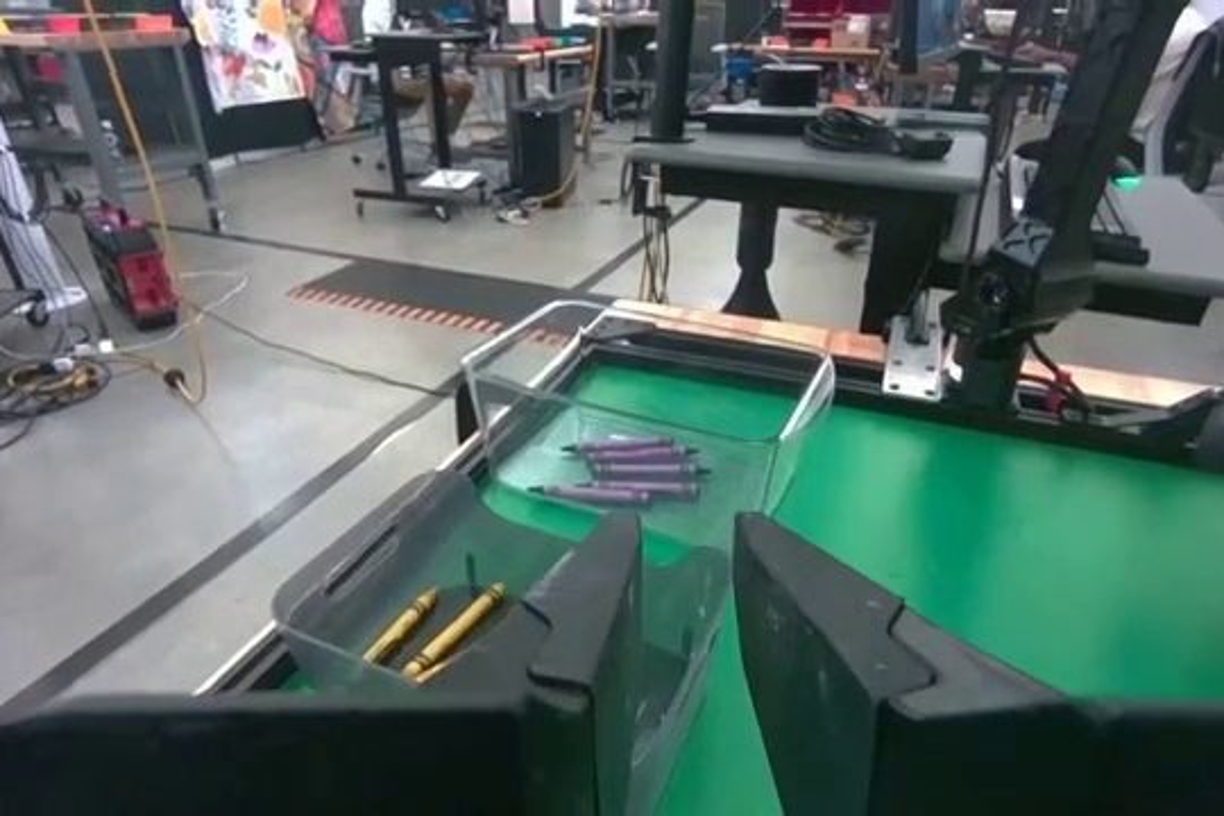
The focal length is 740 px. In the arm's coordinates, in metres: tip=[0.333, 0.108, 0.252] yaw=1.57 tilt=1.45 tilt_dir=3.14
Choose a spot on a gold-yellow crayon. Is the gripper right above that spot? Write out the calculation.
Gold-yellow crayon: pixel (493, 597)
Where the gripper would land: below the picture
Error right in the picture ≈ -0.088 m
Error up in the picture ≈ 0.255 m
Picture right, in the arm's axes = (cos(yaw), sin(yaw)) = (cos(1.57), sin(1.57)) = (0.001, 1.000)
Picture up, in the arm's axes = (-sin(yaw), cos(yaw)) = (-1.000, 0.001)
Move = error right × picture right + error up × picture up = -0.088 × (0.001, 1.000) + 0.255 × (-1.000, 0.001) = (-0.255, -0.088) m
New position = tip + move = (0.333, 0.108) + (-0.255, -0.088) = (0.078, 0.020) m
Length of the move = √((-0.255)² + (-0.088)²) = 0.270 m
Lined up (within 0.02 m)? 0.270 ≥ 0.02, so no
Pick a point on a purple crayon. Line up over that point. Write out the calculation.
Purple crayon: pixel (579, 495)
Where the gripper would land: below the picture
Error right in the picture ≈ -0.043 m
Error up in the picture ≈ 0.370 m
Picture right, in the arm's axes = (cos(yaw), sin(yaw)) = (cos(1.57), sin(1.57)) = (0.001, 1.000)
Picture up, in the arm's axes = (-sin(yaw), cos(yaw)) = (-1.000, 0.001)
Move = error right × picture right + error up × picture up = -0.043 × (0.001, 1.000) + 0.370 × (-1.000, 0.001) = (-0.370, -0.043) m
New position = tip + move = (0.333, 0.108) + (-0.370, -0.043) = (-0.037, 0.065) m
Length of the move = √((-0.370)² + (-0.043)²) = 0.372 m
Lined up before moving (within 0.02 m)? 0.372 ≥ 0.02, so no
